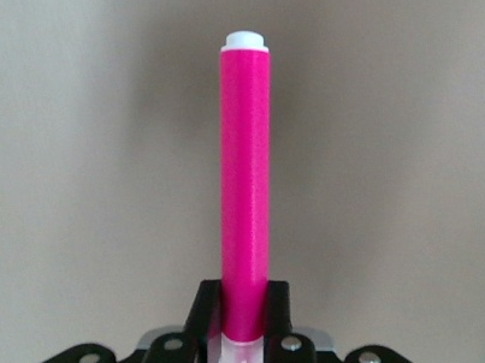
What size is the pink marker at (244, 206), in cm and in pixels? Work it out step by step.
True size ≈ 9.8 cm
Opposite edges: (244, 31), (244, 341)
Size in pixels = 341 − 31 = 310 px
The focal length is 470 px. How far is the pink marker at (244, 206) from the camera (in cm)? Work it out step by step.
Depth = focal length × true size / size in pixels = 470 × 9.8 / 310 = 14.9 cm
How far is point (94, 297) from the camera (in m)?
0.301
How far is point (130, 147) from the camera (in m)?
0.281
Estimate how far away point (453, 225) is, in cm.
34.4
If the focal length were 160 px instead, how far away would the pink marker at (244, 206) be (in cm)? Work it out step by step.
Depth = focal length × true size / size in pixels = 160 × 9.8 / 310 = 5.1 cm
